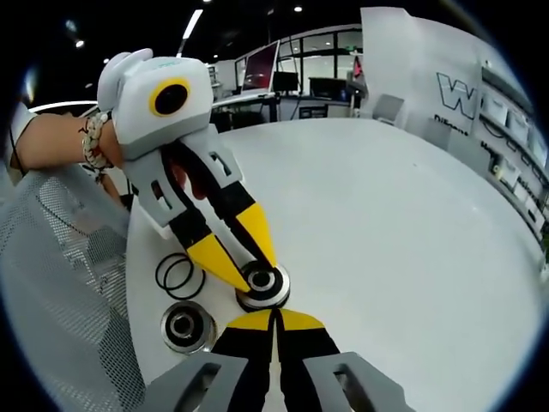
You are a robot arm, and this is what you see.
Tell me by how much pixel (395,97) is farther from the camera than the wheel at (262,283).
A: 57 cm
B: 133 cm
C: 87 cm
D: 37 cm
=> B: 133 cm
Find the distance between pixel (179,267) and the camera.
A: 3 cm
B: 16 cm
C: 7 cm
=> B: 16 cm
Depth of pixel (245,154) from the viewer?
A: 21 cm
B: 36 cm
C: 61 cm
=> B: 36 cm
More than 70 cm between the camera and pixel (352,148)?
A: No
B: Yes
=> A: No
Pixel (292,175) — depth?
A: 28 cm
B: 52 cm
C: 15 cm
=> A: 28 cm
